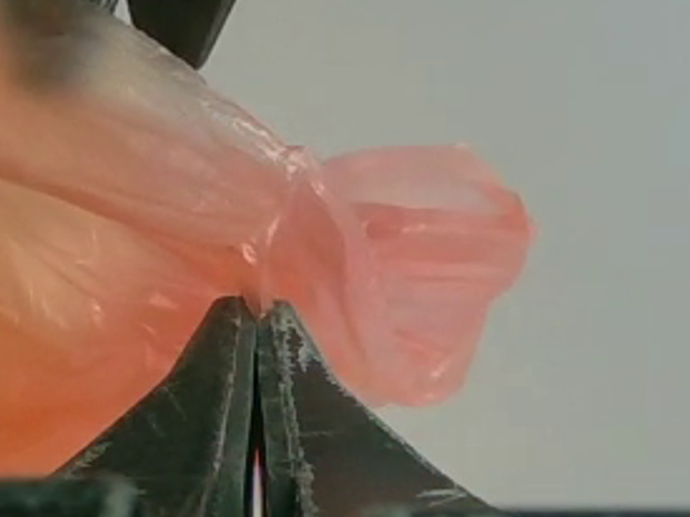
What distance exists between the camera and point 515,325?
2.046 feet

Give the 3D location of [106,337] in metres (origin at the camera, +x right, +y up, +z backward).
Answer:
(-0.047, -0.015, -0.192)

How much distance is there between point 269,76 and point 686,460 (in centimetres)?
38.6

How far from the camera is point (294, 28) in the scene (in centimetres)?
72.5

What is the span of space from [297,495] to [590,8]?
0.578m

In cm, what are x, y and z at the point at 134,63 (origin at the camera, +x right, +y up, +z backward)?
(-3.9, 3.6, -18.0)

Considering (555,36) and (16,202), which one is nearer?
(16,202)

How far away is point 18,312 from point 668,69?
0.473m

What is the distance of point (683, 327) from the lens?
0.570 metres

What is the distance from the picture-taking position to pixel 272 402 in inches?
4.02

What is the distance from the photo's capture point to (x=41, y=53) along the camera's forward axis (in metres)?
0.178

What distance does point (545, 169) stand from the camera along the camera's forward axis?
24.30 inches

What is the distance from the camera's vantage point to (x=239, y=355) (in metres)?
0.118

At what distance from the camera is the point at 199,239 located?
0.177m

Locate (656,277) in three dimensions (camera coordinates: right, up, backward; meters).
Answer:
(0.176, -0.010, -0.579)

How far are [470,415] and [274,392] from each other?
544mm

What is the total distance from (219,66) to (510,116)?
24.8 cm

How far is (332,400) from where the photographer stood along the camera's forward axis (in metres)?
0.104

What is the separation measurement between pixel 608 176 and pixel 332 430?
530mm
